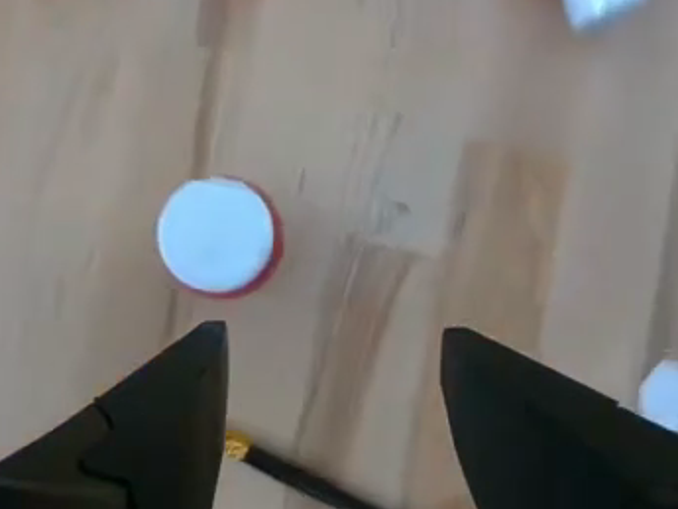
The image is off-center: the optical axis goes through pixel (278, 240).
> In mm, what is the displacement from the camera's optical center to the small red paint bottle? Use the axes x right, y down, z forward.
(-14, 0, 145)
